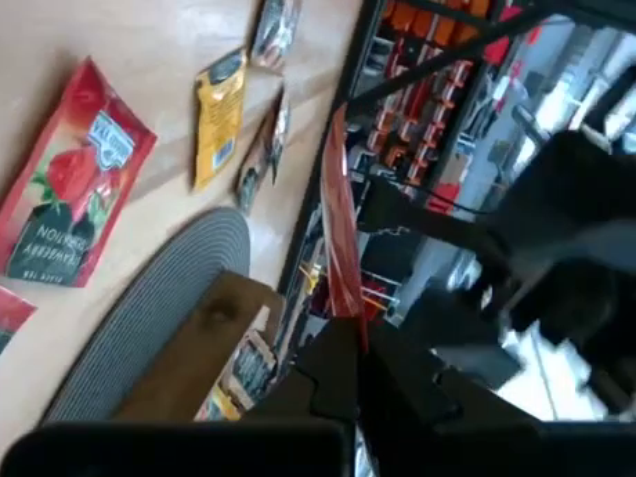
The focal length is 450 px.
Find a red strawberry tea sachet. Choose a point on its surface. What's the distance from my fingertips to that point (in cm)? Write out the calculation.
Where the fingertips would meet: pixel (354, 327), depth: about 10.9 cm
Red strawberry tea sachet: pixel (65, 201), depth: about 16.0 cm
Ahead = object depth - fingertip depth = 16.0 - 10.9 = 5.1 cm
Right of the fingertips: about -9.9 cm
Down from the fingertips: about -3.6 cm
Straight-line distance = sqrt(ahead^2 + right^2 + down^2) = sqrt(5.1^2 + (-9.9)^2 + (-3.6)^2) = 11.7 cm
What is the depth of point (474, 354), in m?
0.199
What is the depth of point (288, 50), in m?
0.344
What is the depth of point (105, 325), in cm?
23.4
